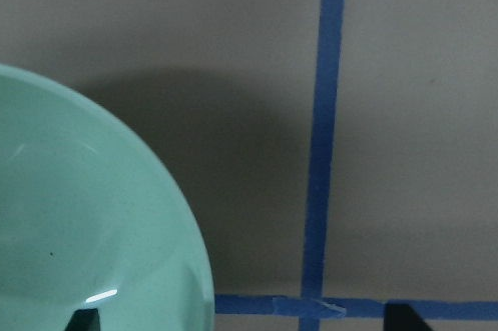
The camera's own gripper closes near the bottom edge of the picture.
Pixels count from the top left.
The green bowl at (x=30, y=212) is located 9.9cm from the end effector's fingertips.
